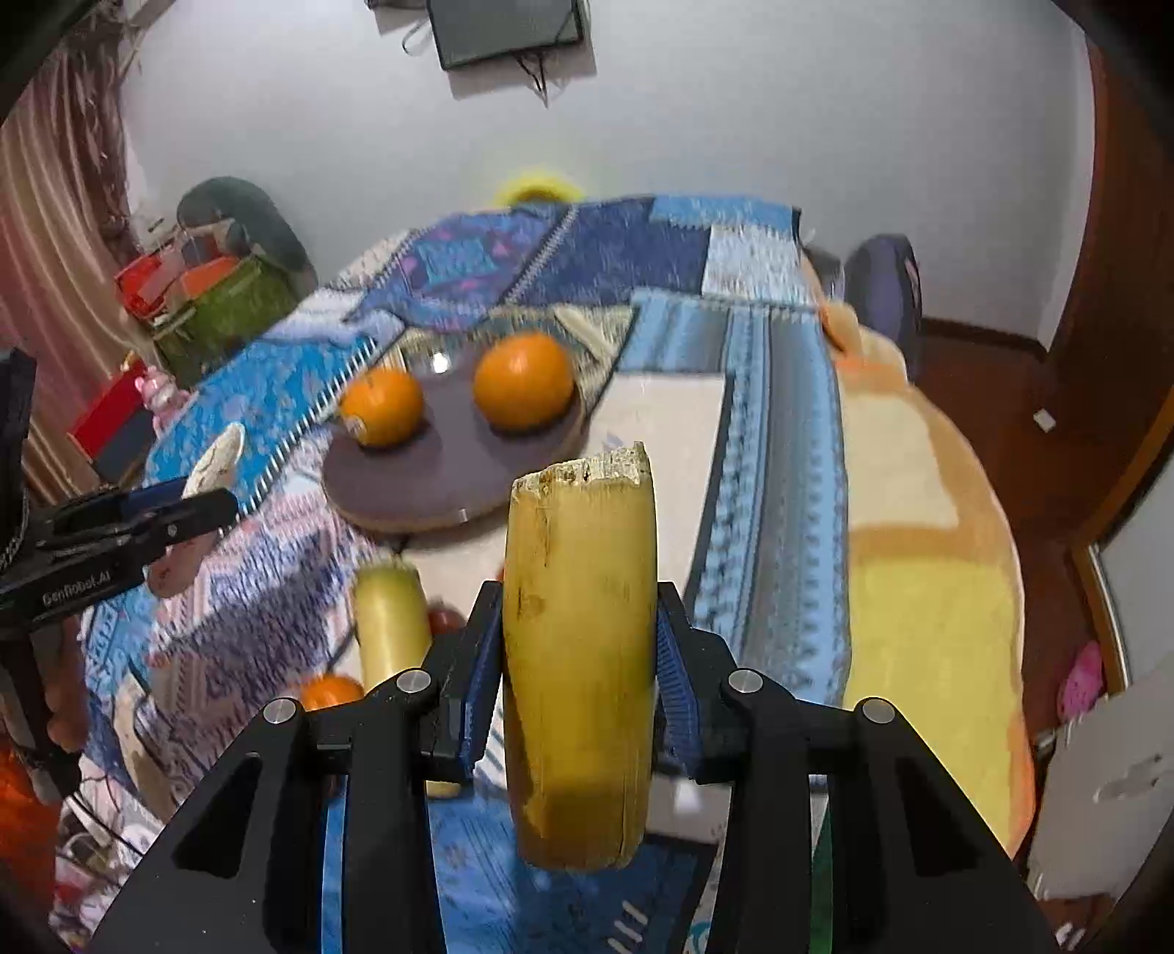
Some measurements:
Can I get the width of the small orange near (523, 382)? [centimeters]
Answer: 6.6
